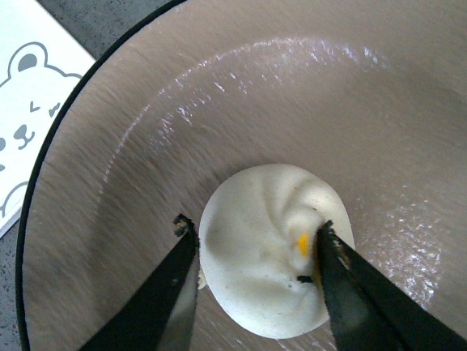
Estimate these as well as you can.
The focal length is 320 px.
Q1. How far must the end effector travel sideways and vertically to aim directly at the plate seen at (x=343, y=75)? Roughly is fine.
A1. 40 mm to the right, 37 mm up

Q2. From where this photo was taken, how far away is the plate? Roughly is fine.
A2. 132 mm

